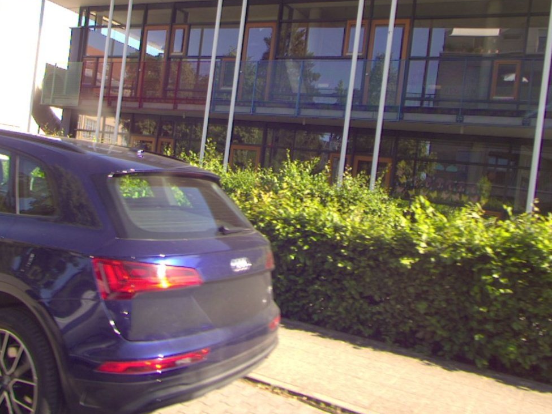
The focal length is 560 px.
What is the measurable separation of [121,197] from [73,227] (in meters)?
0.29

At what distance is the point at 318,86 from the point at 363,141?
147 inches

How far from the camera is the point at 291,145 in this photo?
56.9 feet

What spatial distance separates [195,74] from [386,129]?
5.38 metres

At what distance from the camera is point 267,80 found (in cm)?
1436

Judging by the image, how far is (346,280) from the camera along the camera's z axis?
6.14 metres

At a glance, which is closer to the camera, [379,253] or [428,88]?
[379,253]

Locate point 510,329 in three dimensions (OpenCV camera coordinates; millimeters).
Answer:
(2160, 1089, 5425)

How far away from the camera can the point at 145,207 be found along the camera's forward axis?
3025 millimetres

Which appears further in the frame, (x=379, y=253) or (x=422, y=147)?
(x=422, y=147)

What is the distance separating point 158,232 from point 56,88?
16814 mm

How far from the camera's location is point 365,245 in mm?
6071

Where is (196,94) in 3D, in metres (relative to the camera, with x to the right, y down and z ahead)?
(-2.24, -3.02, 15.36)

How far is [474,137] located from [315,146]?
4.81 meters

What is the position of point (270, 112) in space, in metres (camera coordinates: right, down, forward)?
(-0.18, -2.34, 14.40)

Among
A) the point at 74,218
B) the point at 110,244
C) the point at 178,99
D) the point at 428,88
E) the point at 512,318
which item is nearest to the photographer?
the point at 110,244

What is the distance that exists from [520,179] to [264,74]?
6.78 m

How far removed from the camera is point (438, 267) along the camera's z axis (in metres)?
5.72

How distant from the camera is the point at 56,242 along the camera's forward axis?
2.78 metres

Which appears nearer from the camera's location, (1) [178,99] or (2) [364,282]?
(2) [364,282]

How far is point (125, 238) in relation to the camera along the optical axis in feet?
8.77

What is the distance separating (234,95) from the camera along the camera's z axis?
14.1 meters

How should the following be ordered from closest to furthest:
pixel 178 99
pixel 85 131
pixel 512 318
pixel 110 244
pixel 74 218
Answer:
1. pixel 110 244
2. pixel 74 218
3. pixel 512 318
4. pixel 178 99
5. pixel 85 131
